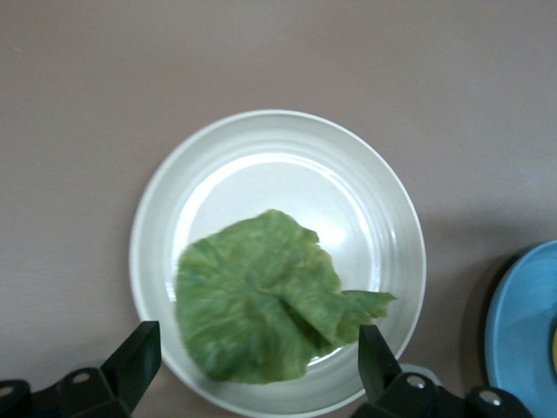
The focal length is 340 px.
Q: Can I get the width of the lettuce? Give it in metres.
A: 0.107m.
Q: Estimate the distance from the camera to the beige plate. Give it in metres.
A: 0.244m.
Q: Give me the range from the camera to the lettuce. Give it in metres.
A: 0.216m.
